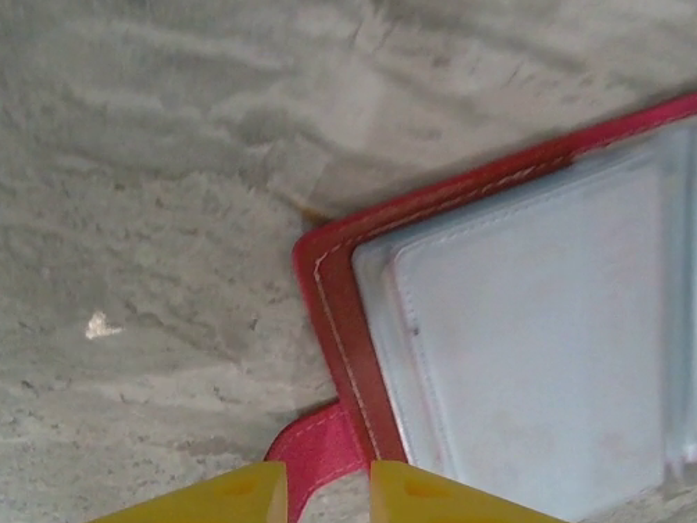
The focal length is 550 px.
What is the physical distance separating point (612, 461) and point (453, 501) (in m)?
0.088

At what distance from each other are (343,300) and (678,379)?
8.5cm

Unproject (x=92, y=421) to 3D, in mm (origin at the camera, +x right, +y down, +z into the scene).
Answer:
(-52, 33, 107)

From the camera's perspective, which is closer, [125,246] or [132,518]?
[132,518]

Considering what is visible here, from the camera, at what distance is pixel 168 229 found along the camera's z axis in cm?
9.6

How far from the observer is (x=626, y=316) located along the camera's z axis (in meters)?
0.120

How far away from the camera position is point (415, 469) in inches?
3.31

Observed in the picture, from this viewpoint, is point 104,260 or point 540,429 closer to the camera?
point 104,260

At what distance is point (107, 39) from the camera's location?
8.2 centimetres

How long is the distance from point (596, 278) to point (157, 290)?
88mm

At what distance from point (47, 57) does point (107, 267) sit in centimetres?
3.5

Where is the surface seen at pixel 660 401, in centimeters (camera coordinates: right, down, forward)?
(7.5, 3.4, 13.3)

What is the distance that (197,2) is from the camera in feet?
0.274

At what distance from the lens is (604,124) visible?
0.360ft

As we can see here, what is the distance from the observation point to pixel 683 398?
13.4 centimetres

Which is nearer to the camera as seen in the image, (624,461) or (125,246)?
(125,246)

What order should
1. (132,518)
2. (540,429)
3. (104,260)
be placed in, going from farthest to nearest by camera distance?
(540,429) > (104,260) > (132,518)

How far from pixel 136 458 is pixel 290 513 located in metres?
0.041

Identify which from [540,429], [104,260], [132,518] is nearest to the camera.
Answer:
[132,518]

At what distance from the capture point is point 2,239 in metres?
0.089

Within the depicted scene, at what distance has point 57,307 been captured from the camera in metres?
0.096

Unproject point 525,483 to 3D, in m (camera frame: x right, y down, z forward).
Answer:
(0.044, 0.056, 0.135)
